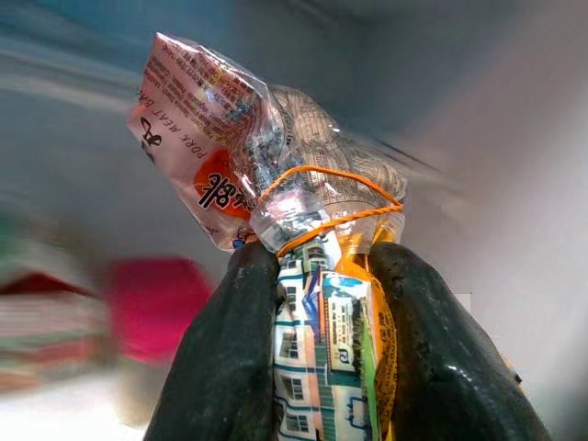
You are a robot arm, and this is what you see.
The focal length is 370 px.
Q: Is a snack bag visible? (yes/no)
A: Yes.
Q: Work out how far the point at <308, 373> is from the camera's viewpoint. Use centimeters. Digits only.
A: 6.3
